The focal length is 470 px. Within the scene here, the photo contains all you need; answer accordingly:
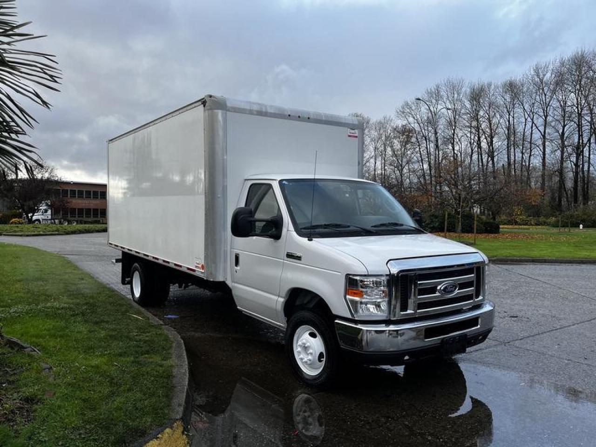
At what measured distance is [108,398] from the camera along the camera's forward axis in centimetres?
400

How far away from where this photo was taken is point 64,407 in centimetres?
372

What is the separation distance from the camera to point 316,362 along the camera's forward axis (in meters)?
4.66

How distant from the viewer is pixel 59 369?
14.9ft

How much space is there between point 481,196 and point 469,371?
70.6 feet

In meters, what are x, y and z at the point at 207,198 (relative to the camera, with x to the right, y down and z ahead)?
(-1.10, -0.30, 5.71)

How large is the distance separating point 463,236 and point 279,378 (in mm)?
20934

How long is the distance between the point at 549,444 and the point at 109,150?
29.4 feet

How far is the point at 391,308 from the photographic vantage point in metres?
4.06

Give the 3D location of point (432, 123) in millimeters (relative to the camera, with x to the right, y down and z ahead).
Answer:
(16759, -12461, 58656)

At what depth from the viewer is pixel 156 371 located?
15.4ft

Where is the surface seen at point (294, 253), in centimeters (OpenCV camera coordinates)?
(-4, 31, 479)

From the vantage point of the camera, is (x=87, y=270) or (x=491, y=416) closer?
(x=491, y=416)

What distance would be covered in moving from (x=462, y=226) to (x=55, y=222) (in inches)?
1703

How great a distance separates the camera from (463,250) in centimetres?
464

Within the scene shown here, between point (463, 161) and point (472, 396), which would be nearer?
point (472, 396)

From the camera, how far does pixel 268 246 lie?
204 inches

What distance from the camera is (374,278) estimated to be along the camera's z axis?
4031 millimetres

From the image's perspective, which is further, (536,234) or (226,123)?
(536,234)

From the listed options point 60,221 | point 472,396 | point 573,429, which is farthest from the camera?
point 60,221

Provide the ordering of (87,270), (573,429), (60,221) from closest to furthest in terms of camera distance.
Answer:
(573,429) < (87,270) < (60,221)

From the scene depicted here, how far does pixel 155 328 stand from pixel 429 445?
4.17 m

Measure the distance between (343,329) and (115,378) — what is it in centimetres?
221
